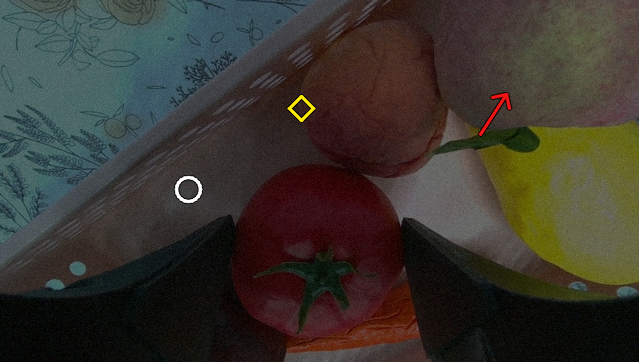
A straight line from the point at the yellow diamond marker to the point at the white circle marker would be 9 cm long.
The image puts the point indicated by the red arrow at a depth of 10 cm.
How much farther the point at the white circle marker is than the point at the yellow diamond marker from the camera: 6 cm.
